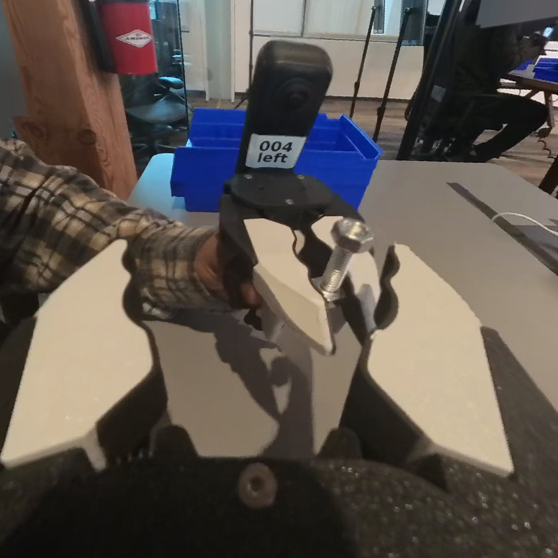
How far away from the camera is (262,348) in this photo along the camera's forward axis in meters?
0.304

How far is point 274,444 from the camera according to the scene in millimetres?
242

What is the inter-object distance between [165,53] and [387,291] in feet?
12.222

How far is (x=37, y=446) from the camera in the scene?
0.057 metres

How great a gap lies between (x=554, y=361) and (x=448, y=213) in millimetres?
284

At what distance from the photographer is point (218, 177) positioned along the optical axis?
0.440 m

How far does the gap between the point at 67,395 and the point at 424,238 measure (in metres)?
0.488

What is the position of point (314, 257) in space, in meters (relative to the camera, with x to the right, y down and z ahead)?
(0.021, -0.014, 0.196)

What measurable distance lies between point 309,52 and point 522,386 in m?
0.188

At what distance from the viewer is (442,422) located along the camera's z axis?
0.216 ft

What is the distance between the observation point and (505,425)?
6.7cm

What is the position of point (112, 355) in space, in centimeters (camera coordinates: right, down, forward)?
(-3.8, 1.7, 7.3)

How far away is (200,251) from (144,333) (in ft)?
0.584

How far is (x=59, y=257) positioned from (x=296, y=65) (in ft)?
0.963

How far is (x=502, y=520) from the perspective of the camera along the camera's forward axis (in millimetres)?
54

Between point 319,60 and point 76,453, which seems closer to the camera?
point 76,453

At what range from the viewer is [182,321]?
1.049ft

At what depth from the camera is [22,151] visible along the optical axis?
33.4cm

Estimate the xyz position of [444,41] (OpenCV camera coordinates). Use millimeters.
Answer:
(535, -779, 1047)
